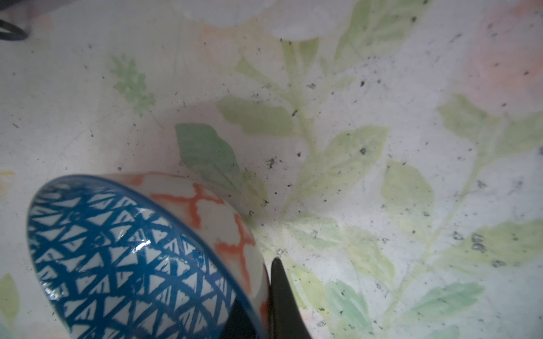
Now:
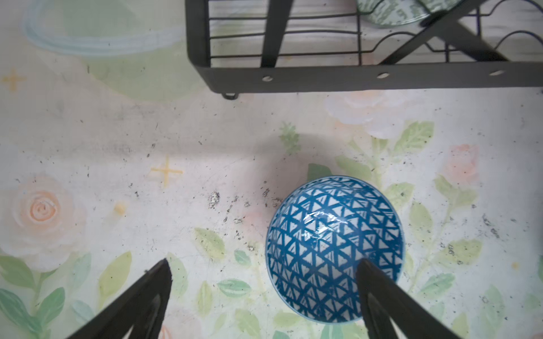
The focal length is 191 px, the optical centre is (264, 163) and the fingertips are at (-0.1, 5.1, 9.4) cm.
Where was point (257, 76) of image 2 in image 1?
out of view
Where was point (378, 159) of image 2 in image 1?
[303, 88]
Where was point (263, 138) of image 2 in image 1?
[92, 96]
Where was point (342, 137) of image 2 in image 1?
[222, 59]
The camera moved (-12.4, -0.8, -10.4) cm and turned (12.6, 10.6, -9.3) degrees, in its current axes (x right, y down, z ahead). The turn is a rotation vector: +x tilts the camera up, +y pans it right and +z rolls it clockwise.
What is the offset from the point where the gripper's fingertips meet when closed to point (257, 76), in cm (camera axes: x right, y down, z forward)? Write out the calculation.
Match in image 1: out of view, so can't triangulate
Depth by eye ~ 16.0 cm
Right of the camera ~ -0.6 cm
Down from the camera ~ -6.8 cm
Offset = (right, down, depth) - fingertips = (-0.6, -6.8, 16.0) - (-0.1, 5.1, 9.4) = (-0.5, -11.9, 6.6) cm
Between the fingers? no
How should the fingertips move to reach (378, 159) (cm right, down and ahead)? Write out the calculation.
Match in image 1: (303, 88)
Lens distortion: small
Without the rotation = (303, 88) rotated by (-12.6, -10.6, 9.3) degrees = (273, 138)
Parallax in x = 273 - 378 = -105 px
Pixels from centre = 273 - 264 = 9 px
Depth = (focal length * move right - pixels from centre * move ahead) / parallax = (191 * (-12.4) - 9 * (-10.4)) / (-105) = (-2368.4 - (-93.6)) / (-105) = -2274.8 / (-105) = 21.7 cm
Right of the camera = (x - centre x) * depth / focal length = (378 - 264) * 21.7 / 191 = 13.0 cm
Down from the camera = (y - centre y) * depth / focal length = (159 - 163) * 21.7 / 191 = -0.5 cm
Offset = (right, down, depth) - fingertips = (13.0, -0.5, 21.7) - (-0.1, 5.1, 9.4) = (13.1, -5.6, 12.3) cm
Between the fingers? no
